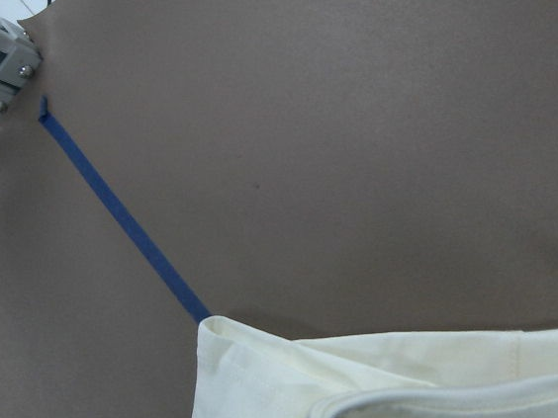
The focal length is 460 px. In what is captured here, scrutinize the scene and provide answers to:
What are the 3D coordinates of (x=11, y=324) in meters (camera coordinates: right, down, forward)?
(-0.181, 0.078, 0.309)

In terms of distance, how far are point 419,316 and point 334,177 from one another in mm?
80

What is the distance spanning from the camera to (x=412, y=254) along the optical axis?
220 mm

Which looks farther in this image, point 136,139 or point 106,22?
point 106,22

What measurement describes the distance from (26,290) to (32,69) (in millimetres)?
153

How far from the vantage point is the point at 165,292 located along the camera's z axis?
10.54 inches

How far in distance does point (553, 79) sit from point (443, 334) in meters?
0.13

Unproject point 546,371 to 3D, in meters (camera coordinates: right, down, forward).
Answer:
(0.111, 0.067, 0.190)

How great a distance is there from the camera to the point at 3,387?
30.4 centimetres

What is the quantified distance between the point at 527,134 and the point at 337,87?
0.10 metres

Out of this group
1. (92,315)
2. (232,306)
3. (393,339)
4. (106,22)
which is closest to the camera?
(393,339)

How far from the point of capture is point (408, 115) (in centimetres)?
23.0

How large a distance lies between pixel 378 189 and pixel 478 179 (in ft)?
0.15

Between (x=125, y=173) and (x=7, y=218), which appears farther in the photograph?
(x=7, y=218)

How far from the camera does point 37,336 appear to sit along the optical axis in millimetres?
299

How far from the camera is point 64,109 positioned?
1.036 ft

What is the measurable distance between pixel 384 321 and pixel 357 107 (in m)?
0.11

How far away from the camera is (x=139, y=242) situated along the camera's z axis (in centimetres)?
27.9

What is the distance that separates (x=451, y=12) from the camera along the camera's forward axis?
0.23m

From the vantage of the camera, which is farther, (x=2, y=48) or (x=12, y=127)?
(x=12, y=127)

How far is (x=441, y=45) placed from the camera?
0.23 meters

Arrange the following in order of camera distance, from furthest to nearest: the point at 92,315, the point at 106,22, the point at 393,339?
the point at 106,22 → the point at 92,315 → the point at 393,339

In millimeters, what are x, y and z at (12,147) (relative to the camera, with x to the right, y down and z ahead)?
(-193, -44, 330)
